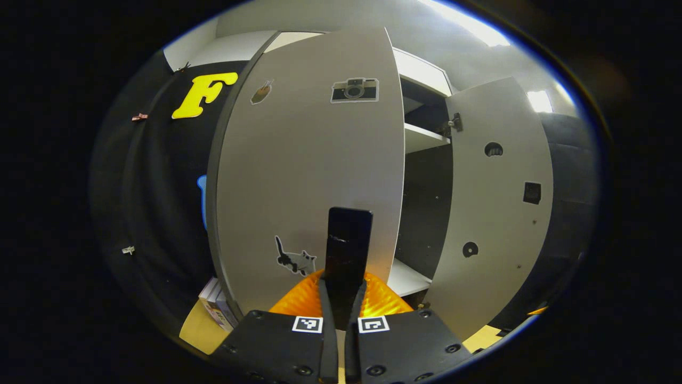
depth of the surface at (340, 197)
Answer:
0.132 m
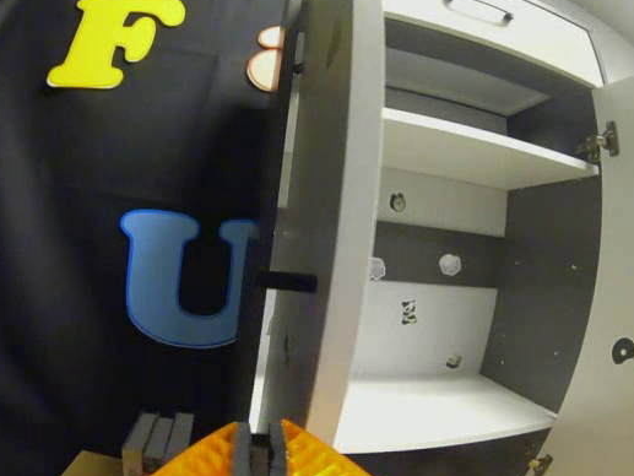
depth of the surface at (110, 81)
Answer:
0.315 m
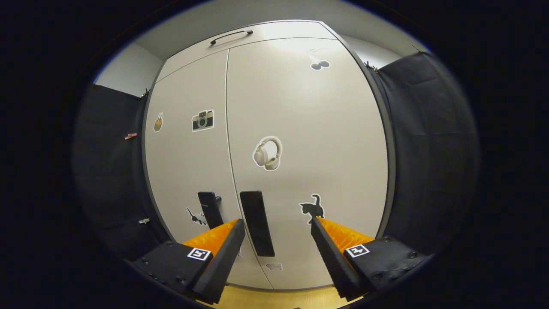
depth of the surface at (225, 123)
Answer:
0.198 m
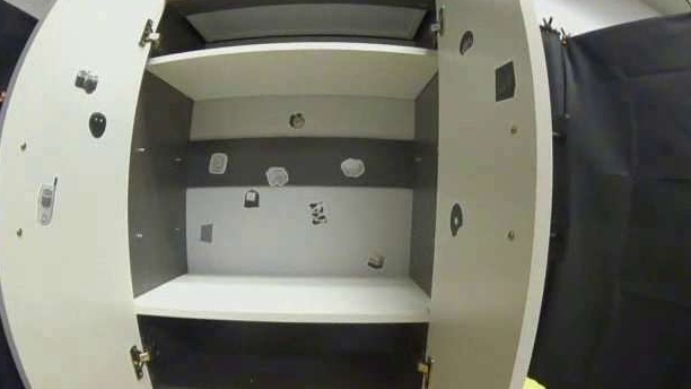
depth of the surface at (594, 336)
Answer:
0.766 m
